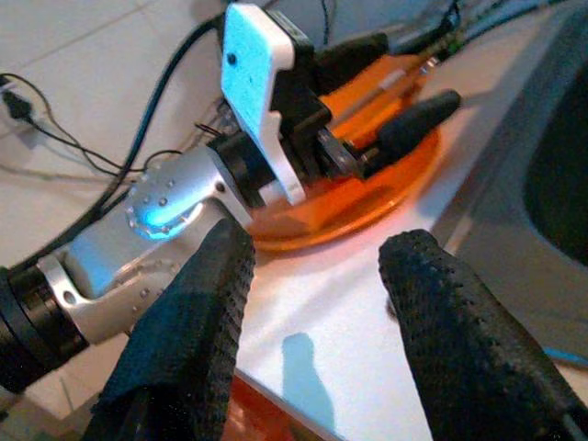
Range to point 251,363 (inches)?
9.9 inches.
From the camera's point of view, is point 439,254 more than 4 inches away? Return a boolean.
False
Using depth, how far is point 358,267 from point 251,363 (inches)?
3.9 inches.
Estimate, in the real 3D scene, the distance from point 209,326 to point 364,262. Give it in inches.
8.2 inches.
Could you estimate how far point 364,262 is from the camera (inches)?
10.3 inches.
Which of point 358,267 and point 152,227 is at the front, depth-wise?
Point 152,227.
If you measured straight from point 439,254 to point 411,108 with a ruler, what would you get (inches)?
5.8 inches.
